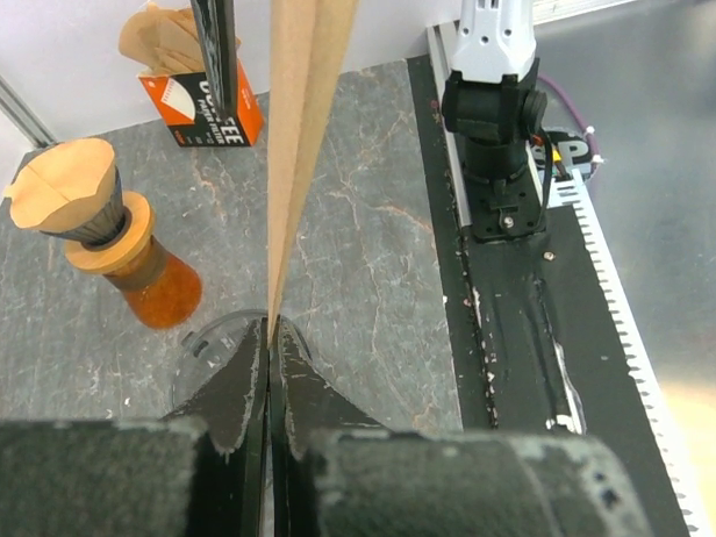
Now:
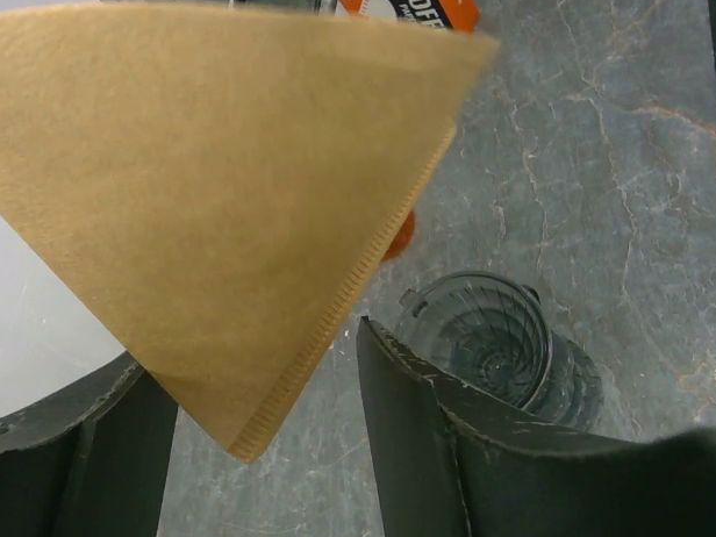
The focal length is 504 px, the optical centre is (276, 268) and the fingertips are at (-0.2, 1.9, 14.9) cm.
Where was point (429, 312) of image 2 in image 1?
[208, 354]
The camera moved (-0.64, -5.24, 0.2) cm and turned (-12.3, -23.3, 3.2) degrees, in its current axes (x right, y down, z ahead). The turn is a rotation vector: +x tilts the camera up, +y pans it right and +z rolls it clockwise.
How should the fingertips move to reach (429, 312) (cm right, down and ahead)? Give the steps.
In image 1: (208, 354)
Lens distortion: small
Without the rotation = (208, 354) rotated by (12.3, 23.3, -3.2) degrees = (419, 242)
Shift in y = 242 − 312 = -70 px
Pixels from centre = 242 − 268 = -26 px
Depth = (focal length × move down − pixels from centre × move ahead) ÷ shift = (504 × (-5.24) − (-26) × 0.2) ÷ (-70) = (-2640.96 − (-5.2)) ÷ (-70) = -2635.76 ÷ (-70) = 37.7 cm
Right of the camera = (x − centre x) × depth ÷ focal length = (429 − 276) × 37.7 ÷ 504 = 11.4 cm
Down from the camera = (y − centre y) × depth ÷ focal length = (312 − 268) × 37.7 ÷ 504 = 3.3 cm
From the fingertips = (right, down, depth) − fingertips = (11.4, 3.3, 37.7) − (-0.2, 1.9, 14.9) = (11.6, 1.4, 22.8) cm
Is that point where the fingertips would close? no
